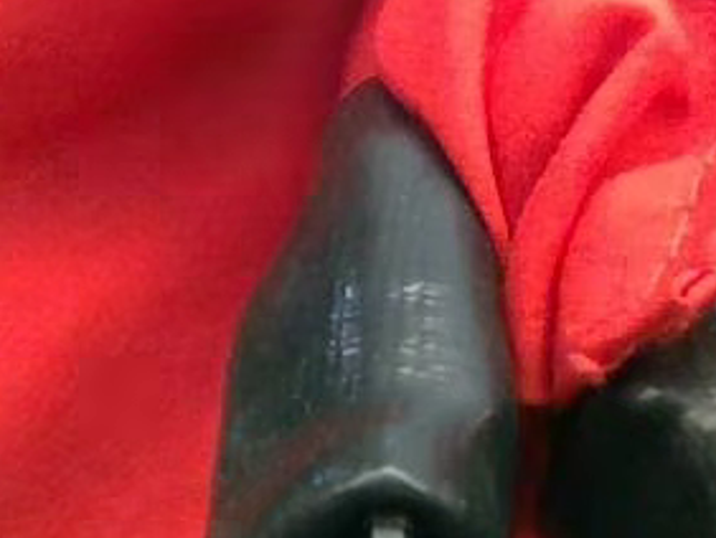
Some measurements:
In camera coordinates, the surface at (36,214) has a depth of ten centimetres.
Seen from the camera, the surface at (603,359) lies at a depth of six centimetres.
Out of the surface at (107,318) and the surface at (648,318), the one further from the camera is the surface at (107,318).
